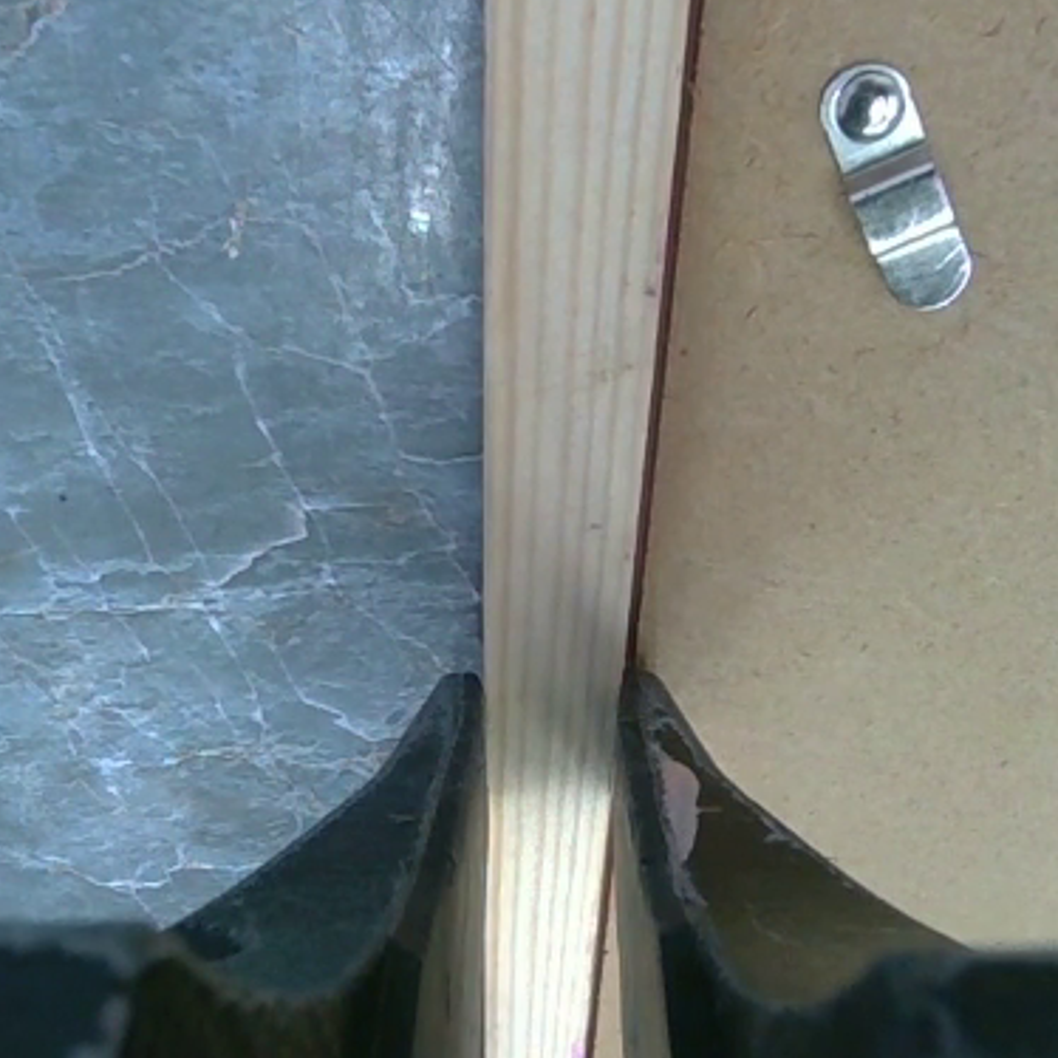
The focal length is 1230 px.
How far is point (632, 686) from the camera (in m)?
0.135
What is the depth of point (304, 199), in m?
0.123
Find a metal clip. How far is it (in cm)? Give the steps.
Position in the image: (895, 182)
Opposite edges: (850, 70), (943, 307)
Size in the image = √((943 - 850)² + (307 - 70)²) = 255 px
Real size ≈ 2.6 cm
Depth = focal length × real size / size in the image = 1230 × 2.6 / 255 = 12.5 cm
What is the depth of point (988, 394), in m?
0.131
